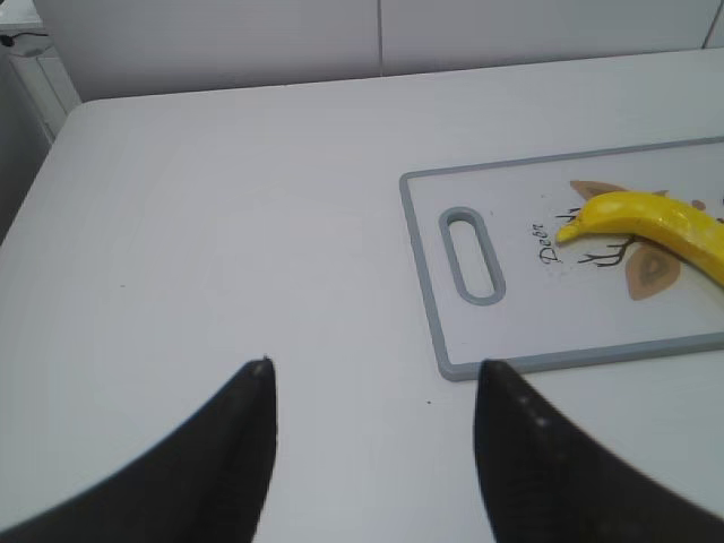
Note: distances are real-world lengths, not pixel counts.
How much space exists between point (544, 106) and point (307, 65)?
0.288 metres

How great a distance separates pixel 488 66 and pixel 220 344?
481mm

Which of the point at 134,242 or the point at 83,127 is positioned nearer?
the point at 134,242

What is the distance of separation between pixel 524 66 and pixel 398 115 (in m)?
0.175

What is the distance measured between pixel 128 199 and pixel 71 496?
11.44 inches

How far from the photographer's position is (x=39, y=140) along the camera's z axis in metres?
0.705

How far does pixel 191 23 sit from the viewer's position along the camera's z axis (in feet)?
2.117

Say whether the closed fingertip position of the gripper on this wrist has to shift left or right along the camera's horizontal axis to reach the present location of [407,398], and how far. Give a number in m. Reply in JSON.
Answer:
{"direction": "right", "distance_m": 0.029}

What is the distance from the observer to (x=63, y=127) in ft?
2.147

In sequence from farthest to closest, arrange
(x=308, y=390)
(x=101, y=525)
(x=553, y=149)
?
(x=553, y=149) > (x=308, y=390) > (x=101, y=525)

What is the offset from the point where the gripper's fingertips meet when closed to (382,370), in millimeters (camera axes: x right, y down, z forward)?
(11, 54, 296)

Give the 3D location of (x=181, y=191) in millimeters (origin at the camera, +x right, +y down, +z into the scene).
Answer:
(-186, -65, 565)

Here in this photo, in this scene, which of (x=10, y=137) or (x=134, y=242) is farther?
(x=10, y=137)

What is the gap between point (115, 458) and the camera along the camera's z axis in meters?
0.387

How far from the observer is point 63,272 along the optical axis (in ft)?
1.654

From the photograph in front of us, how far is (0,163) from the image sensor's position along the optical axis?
639 millimetres

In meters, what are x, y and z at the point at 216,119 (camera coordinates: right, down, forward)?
(-0.171, -0.158, 0.644)

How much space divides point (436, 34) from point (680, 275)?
1.283 ft

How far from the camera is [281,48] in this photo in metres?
0.672

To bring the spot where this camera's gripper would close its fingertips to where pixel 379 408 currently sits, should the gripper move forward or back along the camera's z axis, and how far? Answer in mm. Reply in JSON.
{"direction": "forward", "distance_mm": 277}

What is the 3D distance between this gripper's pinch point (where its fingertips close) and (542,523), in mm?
46

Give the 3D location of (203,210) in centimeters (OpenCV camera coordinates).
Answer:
(-15.8, -4.4, 54.4)

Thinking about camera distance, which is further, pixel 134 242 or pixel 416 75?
pixel 416 75

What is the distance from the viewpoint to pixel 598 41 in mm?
672

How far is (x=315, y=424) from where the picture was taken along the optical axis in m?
0.393

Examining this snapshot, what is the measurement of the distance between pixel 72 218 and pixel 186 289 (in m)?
0.162

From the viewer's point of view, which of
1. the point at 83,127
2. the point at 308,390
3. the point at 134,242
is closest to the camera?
the point at 308,390
